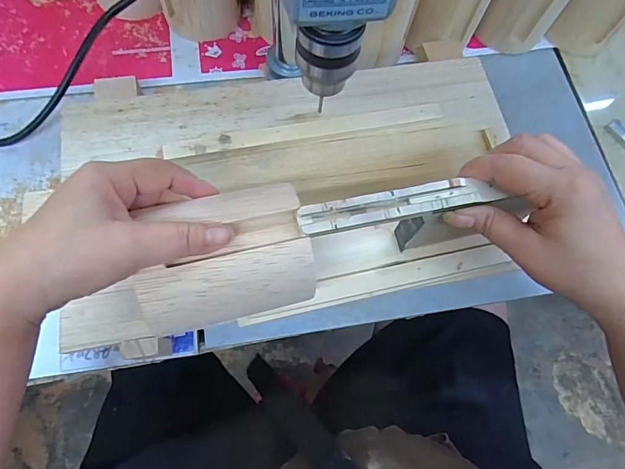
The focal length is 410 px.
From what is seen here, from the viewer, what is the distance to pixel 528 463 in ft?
1.291

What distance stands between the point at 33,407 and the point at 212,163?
0.884 meters

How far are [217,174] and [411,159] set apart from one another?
16.7cm

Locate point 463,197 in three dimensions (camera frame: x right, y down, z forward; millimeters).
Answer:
(92, -23, 249)

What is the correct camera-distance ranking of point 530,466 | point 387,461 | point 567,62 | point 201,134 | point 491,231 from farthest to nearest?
point 567,62
point 530,466
point 201,134
point 387,461
point 491,231

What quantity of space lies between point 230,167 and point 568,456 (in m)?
1.031

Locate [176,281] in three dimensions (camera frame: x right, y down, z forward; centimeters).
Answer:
(-7.4, 2.6, 22.3)

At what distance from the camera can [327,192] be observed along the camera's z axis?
1.122ft

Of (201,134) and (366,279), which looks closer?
(366,279)

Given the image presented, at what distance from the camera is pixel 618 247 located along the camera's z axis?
0.217 meters

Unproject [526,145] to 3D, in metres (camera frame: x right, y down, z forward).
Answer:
(0.129, -0.054, 0.245)

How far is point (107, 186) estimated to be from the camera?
0.211 meters

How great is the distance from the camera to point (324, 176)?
346 millimetres

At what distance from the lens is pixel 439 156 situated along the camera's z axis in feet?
1.166

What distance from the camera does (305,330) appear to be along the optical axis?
33.6 cm

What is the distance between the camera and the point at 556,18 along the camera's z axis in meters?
0.416

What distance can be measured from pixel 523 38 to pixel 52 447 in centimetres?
113.5

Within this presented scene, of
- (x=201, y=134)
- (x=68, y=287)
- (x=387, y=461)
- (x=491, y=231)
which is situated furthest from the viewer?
(x=201, y=134)

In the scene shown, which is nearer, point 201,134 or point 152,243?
point 152,243

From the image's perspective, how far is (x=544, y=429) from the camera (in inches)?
37.82

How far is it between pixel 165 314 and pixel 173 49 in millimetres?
311

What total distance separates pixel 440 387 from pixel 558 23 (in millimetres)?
393
